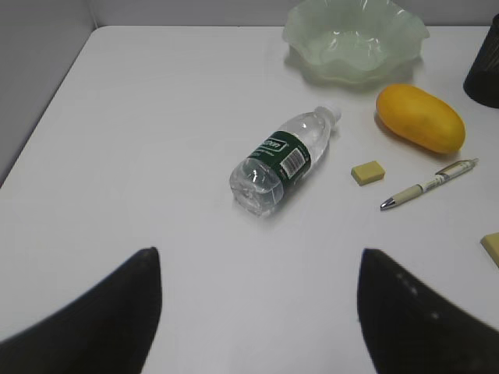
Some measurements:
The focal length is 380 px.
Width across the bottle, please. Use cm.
5.9 centimetres.

